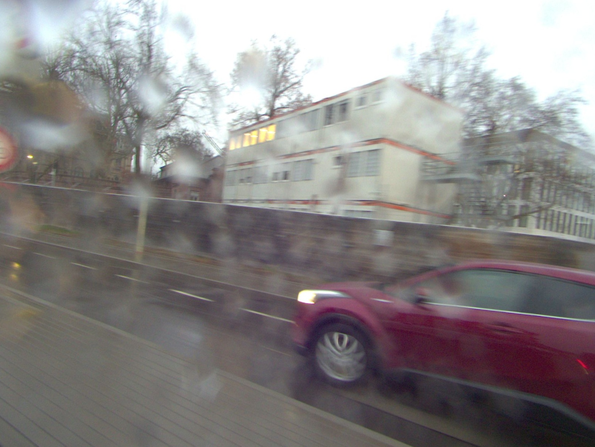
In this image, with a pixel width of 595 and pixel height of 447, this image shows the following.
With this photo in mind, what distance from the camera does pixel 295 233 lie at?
39.9 feet

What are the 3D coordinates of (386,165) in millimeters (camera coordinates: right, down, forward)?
(4115, -2553, 17318)

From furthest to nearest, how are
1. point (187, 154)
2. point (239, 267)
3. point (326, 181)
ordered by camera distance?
point (187, 154) → point (326, 181) → point (239, 267)

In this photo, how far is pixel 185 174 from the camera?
47806 mm

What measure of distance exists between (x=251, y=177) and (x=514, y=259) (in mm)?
19741

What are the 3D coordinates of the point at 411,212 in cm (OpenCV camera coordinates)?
(561, -49, 1854)

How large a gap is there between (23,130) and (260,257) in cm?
876

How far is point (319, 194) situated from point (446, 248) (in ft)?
36.4

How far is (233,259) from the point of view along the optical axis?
43.6 feet

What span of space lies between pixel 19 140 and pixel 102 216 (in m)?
13.8

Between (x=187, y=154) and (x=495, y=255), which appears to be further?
(x=187, y=154)

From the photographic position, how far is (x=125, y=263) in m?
11.1

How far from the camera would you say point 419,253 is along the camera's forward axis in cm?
1030

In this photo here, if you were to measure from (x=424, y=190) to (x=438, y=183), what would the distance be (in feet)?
2.93

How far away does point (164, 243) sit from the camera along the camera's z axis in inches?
590

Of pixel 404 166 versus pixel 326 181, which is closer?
pixel 404 166

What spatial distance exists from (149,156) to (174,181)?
1594 inches

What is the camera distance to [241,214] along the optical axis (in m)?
13.3

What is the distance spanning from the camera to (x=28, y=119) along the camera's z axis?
4.53 metres

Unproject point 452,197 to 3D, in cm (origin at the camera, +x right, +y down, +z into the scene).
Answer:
(846, -136, 2055)

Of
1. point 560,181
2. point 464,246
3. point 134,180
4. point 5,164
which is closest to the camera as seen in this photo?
point 5,164

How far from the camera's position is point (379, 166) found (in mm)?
17276
